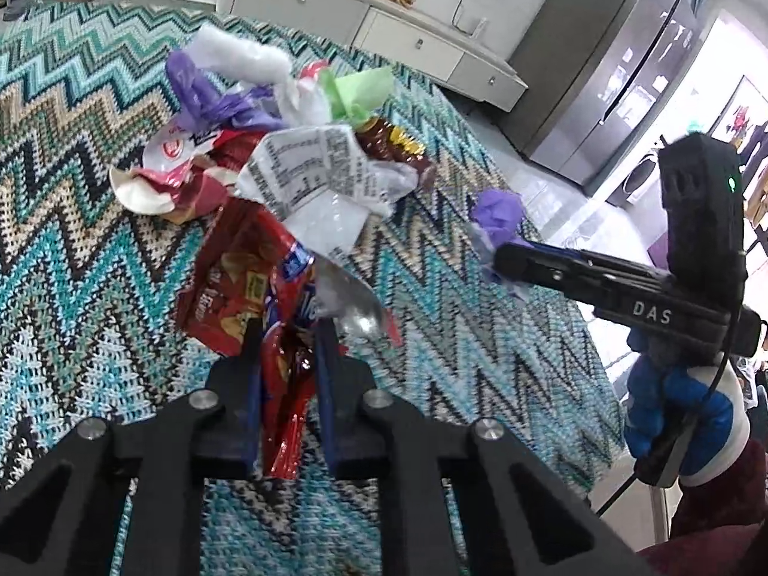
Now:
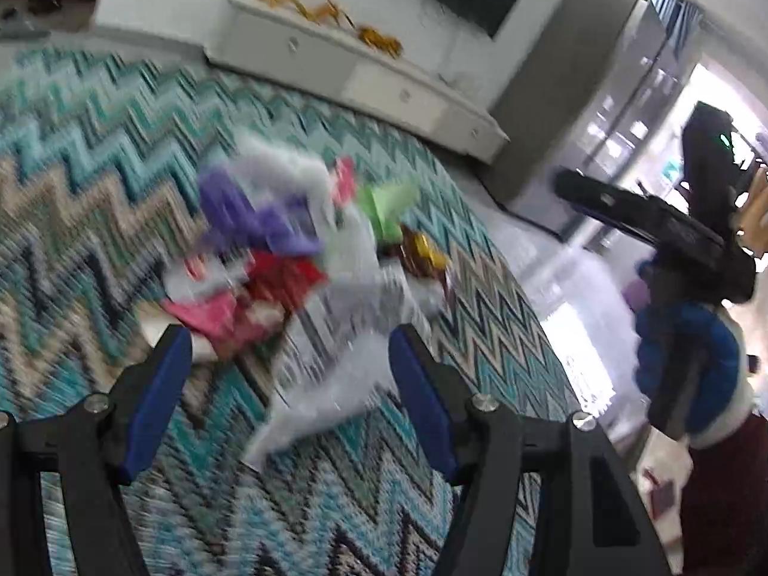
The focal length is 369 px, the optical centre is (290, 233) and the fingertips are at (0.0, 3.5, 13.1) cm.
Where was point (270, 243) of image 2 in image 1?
[234, 120]
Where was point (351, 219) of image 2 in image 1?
[305, 92]
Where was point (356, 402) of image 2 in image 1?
[309, 250]
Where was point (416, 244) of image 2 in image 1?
[391, 134]
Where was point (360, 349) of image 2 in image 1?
[315, 203]
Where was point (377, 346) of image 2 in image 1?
[331, 202]
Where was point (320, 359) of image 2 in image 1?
[271, 207]
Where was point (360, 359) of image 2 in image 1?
[313, 210]
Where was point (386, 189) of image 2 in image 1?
[352, 77]
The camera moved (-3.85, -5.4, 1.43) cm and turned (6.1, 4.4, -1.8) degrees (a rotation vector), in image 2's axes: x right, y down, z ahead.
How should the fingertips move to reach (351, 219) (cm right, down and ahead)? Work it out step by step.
In image 1: (305, 92)
Lens distortion: too large to triangulate
Depth ≈ 19.7 cm
Right of the camera = (x - centre x) · depth / focal length = (351 - 290) · 19.7 / 369 = 3.3 cm
Down from the camera = (y - centre y) · depth / focal length = (219 - 233) · 19.7 / 369 = -0.7 cm
From the fingertips = (right, down, depth) - fingertips = (3.3, -0.7, 19.7) - (0.0, 3.5, 13.1) = (3.3, -4.2, 6.6) cm
Between the fingers? no
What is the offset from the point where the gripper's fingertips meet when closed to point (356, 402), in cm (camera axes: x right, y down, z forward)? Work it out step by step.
In image 1: (309, 250)
Lens distortion: too large to triangulate
Depth ≈ 17.5 cm
Right of the camera ≈ 3.4 cm
Down from the camera ≈ 8.8 cm
From the fingertips = (right, down, depth) - fingertips = (3.4, 8.8, 17.5) - (0.0, 3.5, 13.1) = (3.4, 5.3, 4.4) cm
Between the fingers? no
